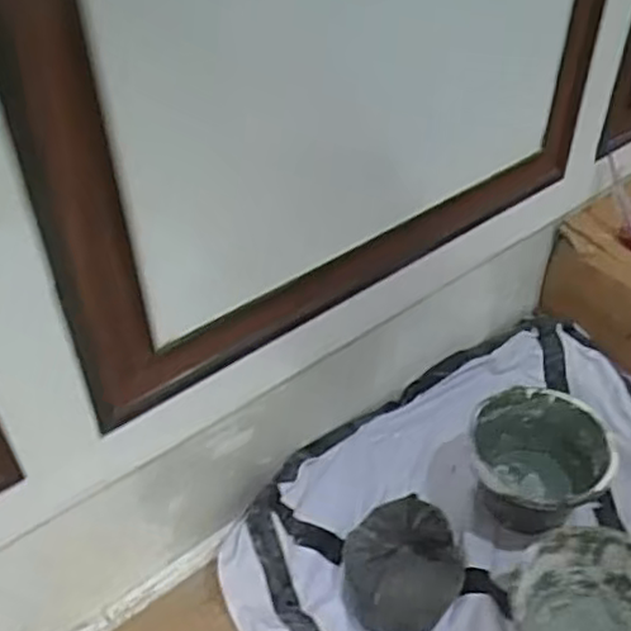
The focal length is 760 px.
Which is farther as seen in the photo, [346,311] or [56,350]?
[346,311]

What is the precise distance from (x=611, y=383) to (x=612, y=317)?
0.447 ft

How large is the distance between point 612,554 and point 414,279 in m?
0.551

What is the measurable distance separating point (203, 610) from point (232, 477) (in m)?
0.215

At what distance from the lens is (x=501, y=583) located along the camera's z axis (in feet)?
4.055

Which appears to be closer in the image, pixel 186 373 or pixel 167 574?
pixel 186 373

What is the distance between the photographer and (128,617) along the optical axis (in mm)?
1273

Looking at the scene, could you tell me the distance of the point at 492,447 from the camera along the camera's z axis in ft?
4.484

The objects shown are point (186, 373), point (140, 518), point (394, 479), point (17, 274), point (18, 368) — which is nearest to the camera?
point (17, 274)

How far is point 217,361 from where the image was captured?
113.6cm

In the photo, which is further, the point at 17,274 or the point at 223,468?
the point at 223,468

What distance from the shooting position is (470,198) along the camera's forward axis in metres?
1.316

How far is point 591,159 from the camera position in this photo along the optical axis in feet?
5.210

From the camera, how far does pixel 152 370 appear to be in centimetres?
105.0

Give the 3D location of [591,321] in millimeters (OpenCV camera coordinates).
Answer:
(578, 12, 1567)

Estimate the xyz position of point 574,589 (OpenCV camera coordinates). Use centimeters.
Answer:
(42.1, 44.6, 121.6)

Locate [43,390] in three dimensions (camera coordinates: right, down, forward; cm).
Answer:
(-32.8, 9.1, 93.9)

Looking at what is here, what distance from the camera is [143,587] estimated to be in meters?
1.289

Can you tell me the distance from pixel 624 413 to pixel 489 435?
0.340m

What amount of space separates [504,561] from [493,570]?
0.039 m

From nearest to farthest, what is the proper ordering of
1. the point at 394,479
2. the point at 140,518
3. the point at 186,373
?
the point at 186,373, the point at 140,518, the point at 394,479

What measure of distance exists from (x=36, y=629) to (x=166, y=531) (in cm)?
23.2

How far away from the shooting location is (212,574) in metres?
1.280
